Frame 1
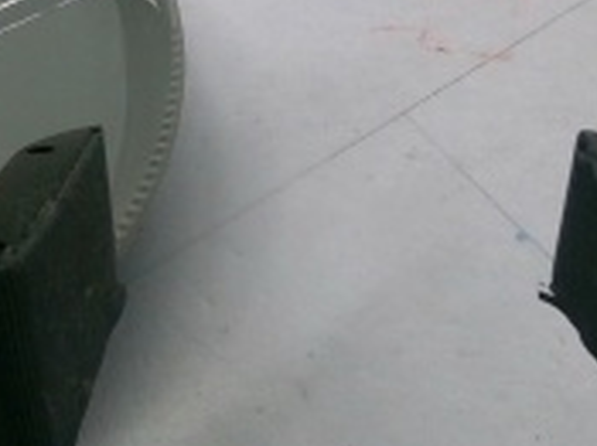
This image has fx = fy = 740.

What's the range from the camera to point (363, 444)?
Roughly 144 millimeters from the viewpoint.
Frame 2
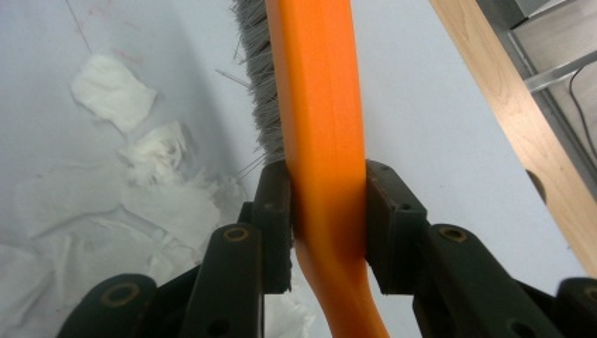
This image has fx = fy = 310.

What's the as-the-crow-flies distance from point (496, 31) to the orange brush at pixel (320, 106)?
Roughly 1943 millimeters in a straight line.
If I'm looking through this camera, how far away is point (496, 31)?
Its depth is about 1580 millimeters.
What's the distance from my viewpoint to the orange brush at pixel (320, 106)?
Its depth is about 84 millimeters.
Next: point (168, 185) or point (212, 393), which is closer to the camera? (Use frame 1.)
Going with point (212, 393).
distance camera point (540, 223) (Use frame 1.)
Its depth is about 168 millimeters.
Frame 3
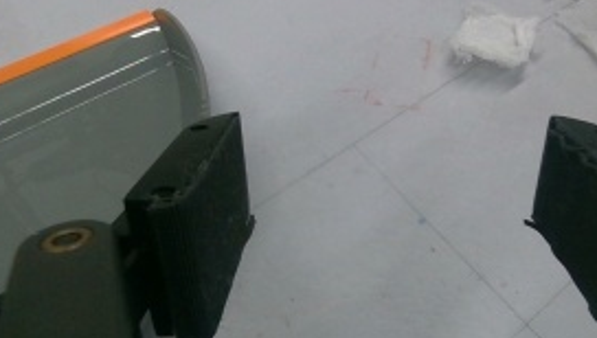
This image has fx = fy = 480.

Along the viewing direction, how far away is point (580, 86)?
Roughly 196 millimeters.
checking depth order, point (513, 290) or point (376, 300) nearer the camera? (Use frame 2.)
The closer one is point (513, 290).
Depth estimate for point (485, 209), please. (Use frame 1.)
It's 170 millimeters away.
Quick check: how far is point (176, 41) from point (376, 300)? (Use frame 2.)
That's roughly 229 millimeters.
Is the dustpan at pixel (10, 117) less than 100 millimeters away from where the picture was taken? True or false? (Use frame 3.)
false
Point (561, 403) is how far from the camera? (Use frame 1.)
147 millimeters from the camera.
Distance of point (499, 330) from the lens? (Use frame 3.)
The camera is 146 millimeters from point (499, 330).
